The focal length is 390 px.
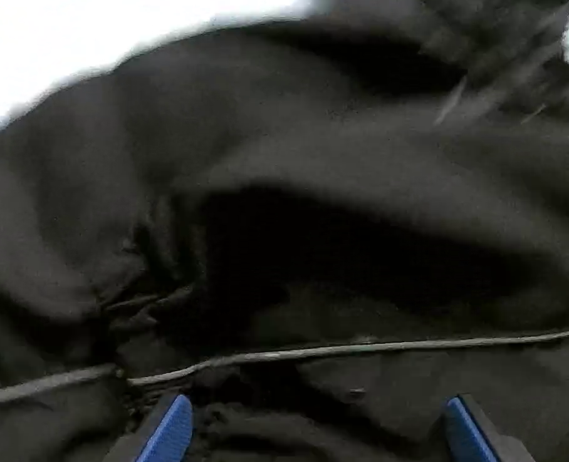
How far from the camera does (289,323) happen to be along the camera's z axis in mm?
136

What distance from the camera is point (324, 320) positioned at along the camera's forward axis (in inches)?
5.33

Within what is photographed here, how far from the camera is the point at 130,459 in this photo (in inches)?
3.05

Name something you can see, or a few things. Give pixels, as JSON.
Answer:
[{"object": "black jacket", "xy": [362, 179]}]

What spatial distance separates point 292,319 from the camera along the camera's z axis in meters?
0.14

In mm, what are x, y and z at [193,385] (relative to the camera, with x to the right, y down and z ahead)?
(-34, 55, 131)

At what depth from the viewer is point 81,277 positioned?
14.1 centimetres

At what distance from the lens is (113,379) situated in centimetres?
13.2

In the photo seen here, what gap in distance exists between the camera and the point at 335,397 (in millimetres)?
121

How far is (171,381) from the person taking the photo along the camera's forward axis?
132 mm
